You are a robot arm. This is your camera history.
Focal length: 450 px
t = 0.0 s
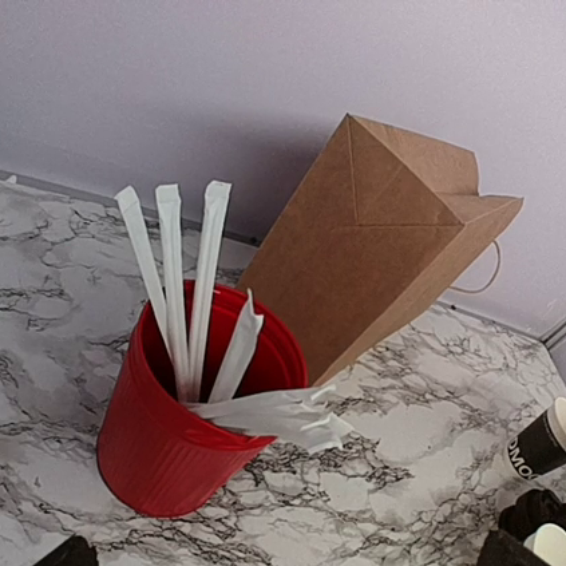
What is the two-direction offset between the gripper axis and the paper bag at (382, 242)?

Right by 6.9 centimeters, then up by 1.3 centimeters.

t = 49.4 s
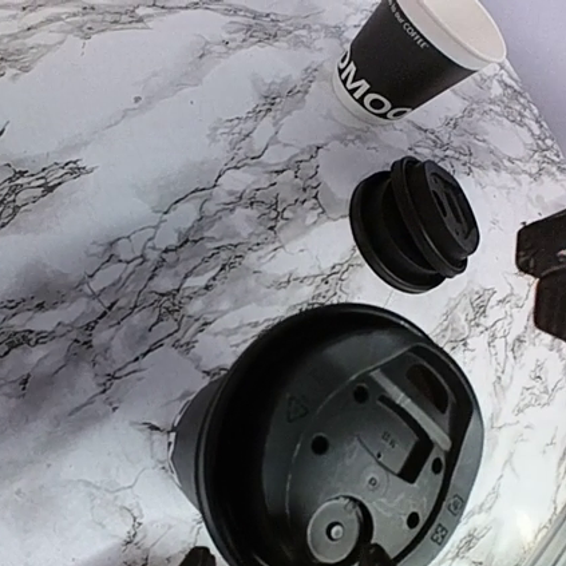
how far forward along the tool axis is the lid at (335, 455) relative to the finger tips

2.1 centimeters.

